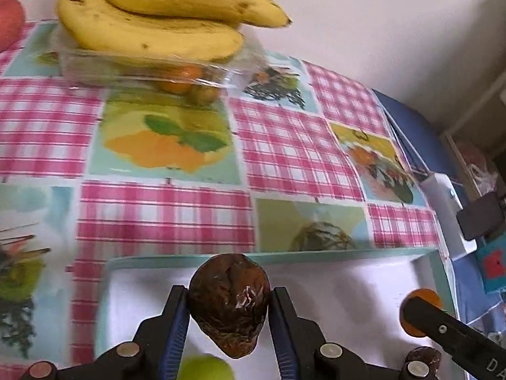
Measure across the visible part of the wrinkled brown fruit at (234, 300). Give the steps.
Real span ≈ 3.4 cm
Opposite edges: (203, 332), (264, 271)
Apparent span = √((264 − 203)² + (332 − 271)²) = 86 px
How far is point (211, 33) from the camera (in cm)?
21.8
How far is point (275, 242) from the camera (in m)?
0.214
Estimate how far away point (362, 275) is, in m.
0.227
